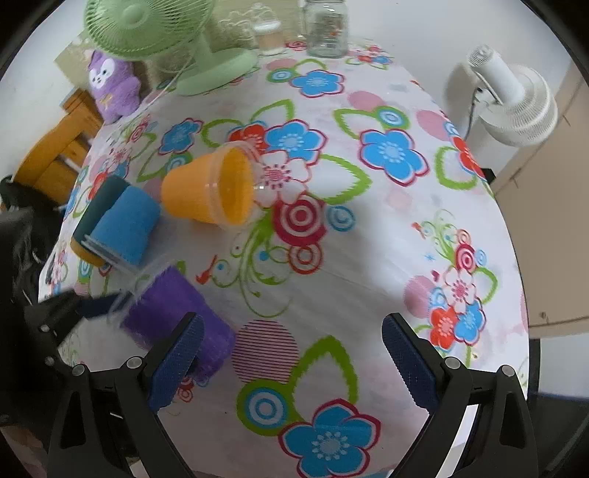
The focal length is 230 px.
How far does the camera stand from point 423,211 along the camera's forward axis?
19.2 centimetres

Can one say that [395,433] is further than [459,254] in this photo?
No

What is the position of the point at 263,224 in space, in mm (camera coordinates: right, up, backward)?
(-27, 25, -209)

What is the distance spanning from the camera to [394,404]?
0.14 m

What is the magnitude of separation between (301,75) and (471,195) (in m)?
0.31

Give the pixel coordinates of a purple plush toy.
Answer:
(113, 89)

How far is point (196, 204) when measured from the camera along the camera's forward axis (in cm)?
16.5

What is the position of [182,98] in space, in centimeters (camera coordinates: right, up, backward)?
(-20.9, 28.8, -31.7)

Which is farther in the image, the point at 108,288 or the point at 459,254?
the point at 108,288

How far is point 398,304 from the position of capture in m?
0.17

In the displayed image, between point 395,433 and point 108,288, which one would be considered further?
point 108,288

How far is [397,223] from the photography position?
0.19 metres

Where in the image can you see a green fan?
(177,37)

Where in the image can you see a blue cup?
(126,228)

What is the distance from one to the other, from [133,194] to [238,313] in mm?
163

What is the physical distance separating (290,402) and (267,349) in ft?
0.17

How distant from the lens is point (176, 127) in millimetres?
285

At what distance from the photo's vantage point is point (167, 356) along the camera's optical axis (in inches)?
2.85

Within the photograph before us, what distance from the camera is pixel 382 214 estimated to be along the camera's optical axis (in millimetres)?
196

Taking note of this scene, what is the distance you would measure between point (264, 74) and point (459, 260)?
0.40 meters

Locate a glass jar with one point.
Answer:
(326, 28)

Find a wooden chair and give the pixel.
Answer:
(55, 154)

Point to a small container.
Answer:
(270, 34)
